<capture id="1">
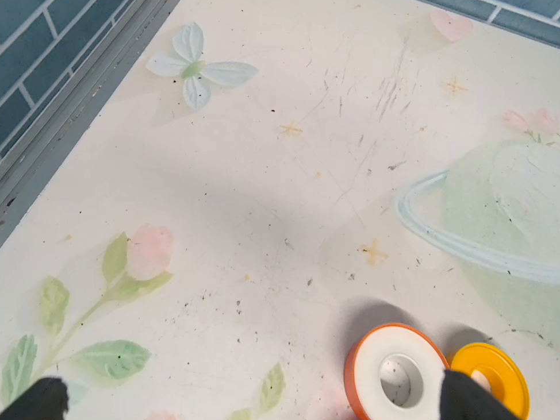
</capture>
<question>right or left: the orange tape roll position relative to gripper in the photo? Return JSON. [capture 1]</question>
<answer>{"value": "right"}</answer>
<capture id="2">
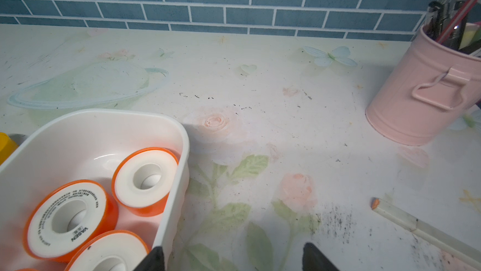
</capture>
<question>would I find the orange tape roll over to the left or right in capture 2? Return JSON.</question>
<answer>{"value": "left"}</answer>
